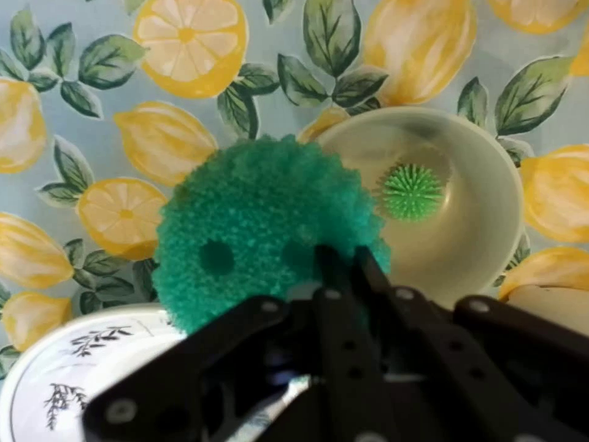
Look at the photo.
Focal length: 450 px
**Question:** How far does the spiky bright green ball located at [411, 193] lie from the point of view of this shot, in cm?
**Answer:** It's about 32.3cm away.

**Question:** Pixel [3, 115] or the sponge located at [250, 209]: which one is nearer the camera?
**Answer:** Pretty sure it's the sponge located at [250, 209].

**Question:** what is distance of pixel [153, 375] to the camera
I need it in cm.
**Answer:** Depth: 9.1cm.

